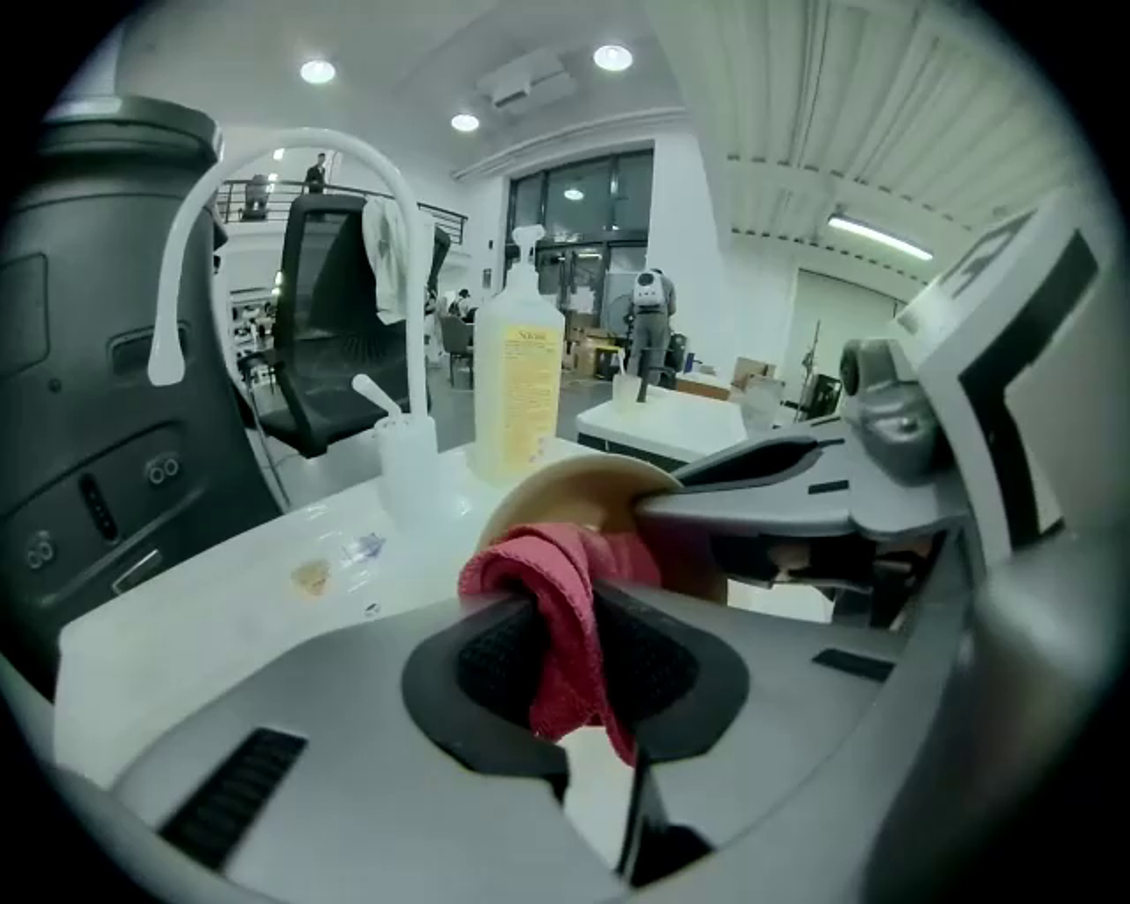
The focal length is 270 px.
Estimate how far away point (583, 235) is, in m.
4.47
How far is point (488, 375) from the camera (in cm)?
29.3
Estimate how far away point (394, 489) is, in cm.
23.4
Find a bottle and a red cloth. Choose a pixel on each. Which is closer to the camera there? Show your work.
Bottle: pixel (519, 327), depth ≈ 27.1 cm
Red cloth: pixel (555, 560), depth ≈ 9.2 cm
Compare the depths: 9.2 < 27.1
Answer: red cloth
